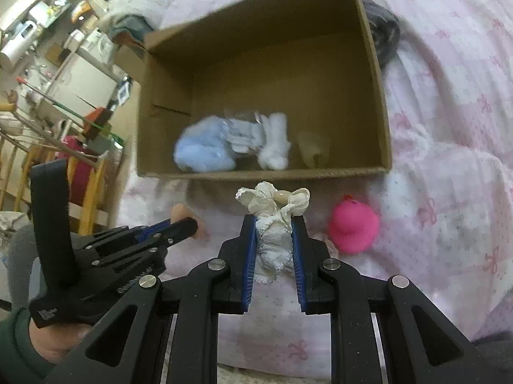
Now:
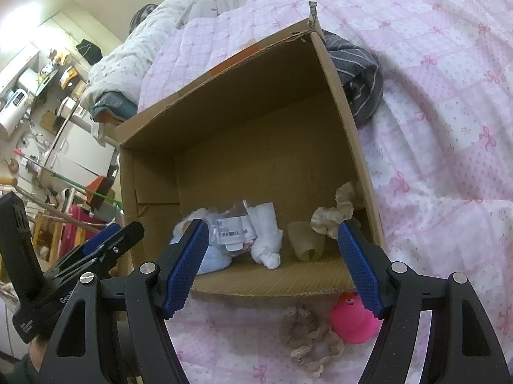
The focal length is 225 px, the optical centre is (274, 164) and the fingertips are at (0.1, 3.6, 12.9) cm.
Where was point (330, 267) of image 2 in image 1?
[336, 169]
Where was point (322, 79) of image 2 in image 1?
[354, 15]
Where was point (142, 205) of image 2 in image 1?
[157, 107]
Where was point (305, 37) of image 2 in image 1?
out of view
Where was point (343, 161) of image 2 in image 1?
[359, 90]
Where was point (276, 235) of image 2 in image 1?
[285, 145]
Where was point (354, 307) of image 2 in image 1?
[355, 208]
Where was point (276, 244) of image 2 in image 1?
[284, 151]
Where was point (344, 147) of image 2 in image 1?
[364, 78]
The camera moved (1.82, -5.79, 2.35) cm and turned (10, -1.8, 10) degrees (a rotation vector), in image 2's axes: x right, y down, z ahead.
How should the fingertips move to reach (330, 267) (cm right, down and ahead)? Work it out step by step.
Same point in image 1: (336, 169)
Lens distortion: too large to triangulate
Estimated depth ≈ 17.0 cm
Right of the camera ≈ 4.7 cm
Down from the camera ≈ 8.6 cm
Offset = (right, down, depth) - fingertips = (4.7, 8.6, 17.0) - (0.1, 3.6, 12.9) = (4.6, 5.0, 4.1) cm
If I closed now, would that point be between the fingertips? no
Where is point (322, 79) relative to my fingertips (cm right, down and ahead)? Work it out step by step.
Same point in image 1: (354, 15)
Lens distortion: too large to triangulate
Estimated depth ≈ 21.1 cm
Right of the camera ≈ 4.8 cm
Down from the camera ≈ -8.6 cm
Offset = (right, down, depth) - fingertips = (4.8, -8.6, 21.1) - (0.1, 3.6, 12.9) = (4.7, -12.2, 8.2) cm
If I closed now, would that point be between the fingertips? no
